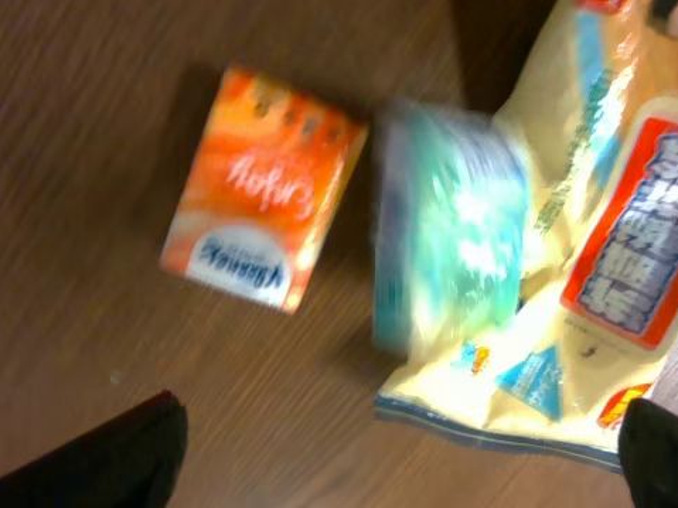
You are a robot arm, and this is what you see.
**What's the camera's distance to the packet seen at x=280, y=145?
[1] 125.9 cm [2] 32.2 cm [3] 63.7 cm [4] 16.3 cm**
[4] 16.3 cm

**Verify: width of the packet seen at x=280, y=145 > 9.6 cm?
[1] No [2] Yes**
[1] No

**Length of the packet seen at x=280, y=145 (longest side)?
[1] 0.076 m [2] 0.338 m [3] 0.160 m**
[1] 0.076 m

